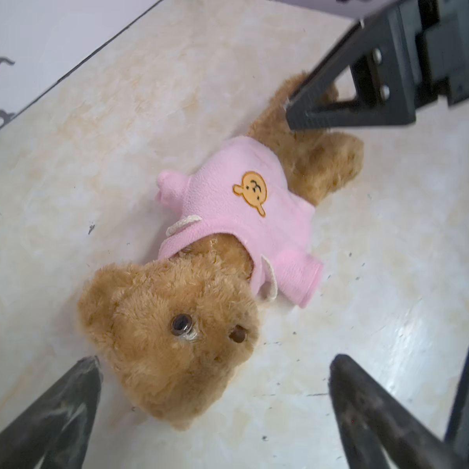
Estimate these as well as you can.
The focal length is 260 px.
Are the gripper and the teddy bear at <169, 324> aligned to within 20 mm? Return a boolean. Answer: false
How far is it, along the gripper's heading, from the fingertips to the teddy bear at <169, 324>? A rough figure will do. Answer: 7 cm
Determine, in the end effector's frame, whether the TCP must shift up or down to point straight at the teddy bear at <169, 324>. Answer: down
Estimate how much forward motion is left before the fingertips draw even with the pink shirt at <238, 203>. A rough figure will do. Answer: 15 cm
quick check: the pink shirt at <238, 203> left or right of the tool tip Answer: right
